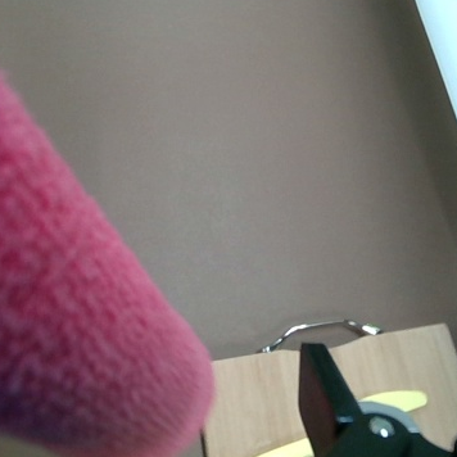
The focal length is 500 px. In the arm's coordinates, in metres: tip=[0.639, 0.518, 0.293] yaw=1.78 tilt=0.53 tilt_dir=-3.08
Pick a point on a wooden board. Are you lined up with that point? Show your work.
Wooden board: pixel (256, 417)
Going straight down, the gripper lands at: (159, 353)
Error right in the image ≈ 0.091 m
Error up in the image ≈ -0.035 m
Image right, in the arm's axes = (cos(yaw), sin(yaw)) = (cos(1.78), sin(1.78)) = (-0.208, 0.978)
Image up, in the arm's axes = (-sin(yaw), cos(yaw)) = (-0.978, -0.208)
Move = error right × image right + error up × image up = 0.091 × (-0.208, 0.978) + (-0.035) × (-0.978, -0.208) = (0.015, 0.096) m
Target = tip + move = (0.639, 0.518) + (0.015, 0.096) = (0.654, 0.614) m
Length of the move = √(0.015² + 0.096²) = 0.097 m
Lined up (within 0.02 m)? 0.097 ≥ 0.02, so no
